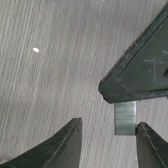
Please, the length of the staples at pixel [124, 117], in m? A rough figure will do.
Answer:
Approx. 0.02 metres.
